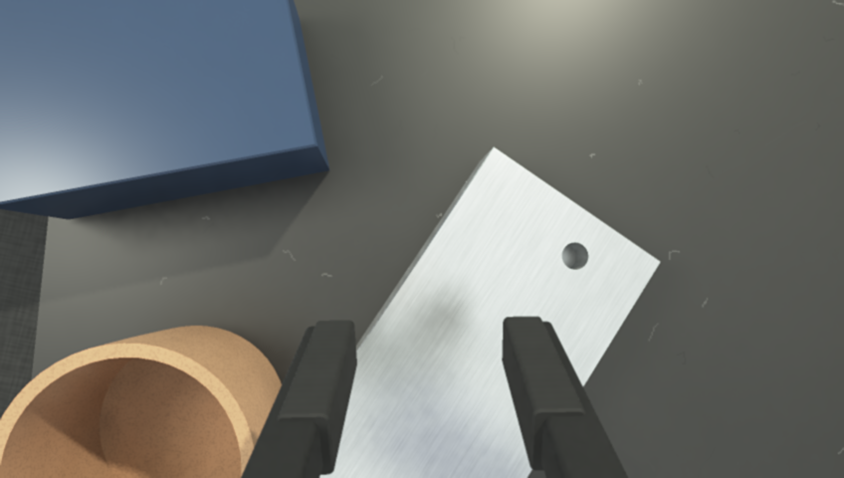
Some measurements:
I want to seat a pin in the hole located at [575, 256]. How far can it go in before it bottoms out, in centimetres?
1.5 cm
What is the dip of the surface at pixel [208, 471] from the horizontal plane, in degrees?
0 deg
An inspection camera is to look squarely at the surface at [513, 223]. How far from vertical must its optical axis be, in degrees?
0 deg
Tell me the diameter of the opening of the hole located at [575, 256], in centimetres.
1.2 cm
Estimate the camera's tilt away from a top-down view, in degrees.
6 deg
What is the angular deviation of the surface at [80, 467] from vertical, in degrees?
1 deg
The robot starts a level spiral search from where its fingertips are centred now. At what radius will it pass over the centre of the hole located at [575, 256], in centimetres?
7.6 cm
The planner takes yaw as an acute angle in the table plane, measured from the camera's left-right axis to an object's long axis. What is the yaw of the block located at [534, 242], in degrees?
56 deg
